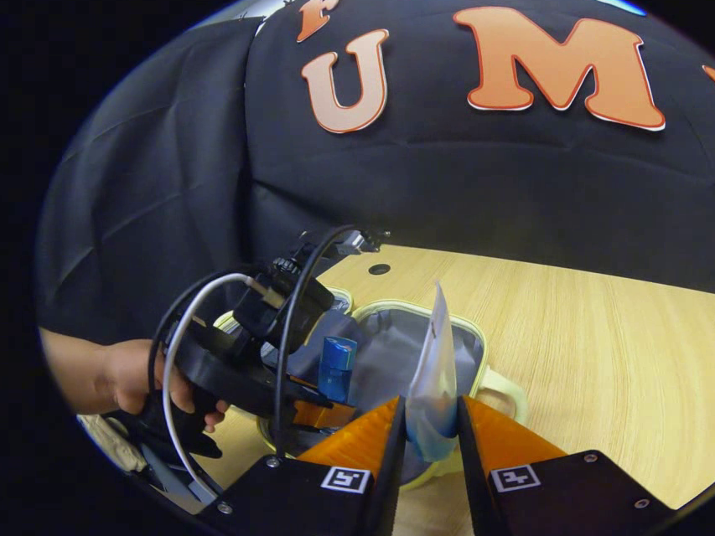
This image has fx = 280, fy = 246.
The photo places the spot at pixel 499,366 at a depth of 12.7in.
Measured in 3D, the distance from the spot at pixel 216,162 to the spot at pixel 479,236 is 29.6in.
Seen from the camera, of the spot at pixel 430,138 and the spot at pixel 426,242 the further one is the spot at pixel 426,242.
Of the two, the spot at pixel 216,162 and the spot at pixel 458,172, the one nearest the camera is the spot at pixel 458,172.
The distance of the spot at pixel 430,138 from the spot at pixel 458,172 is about 4.1in.
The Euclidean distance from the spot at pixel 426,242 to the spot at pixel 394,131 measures 12.6in.
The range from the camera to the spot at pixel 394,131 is 21.3in.
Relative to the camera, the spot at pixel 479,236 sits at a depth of 23.0in.
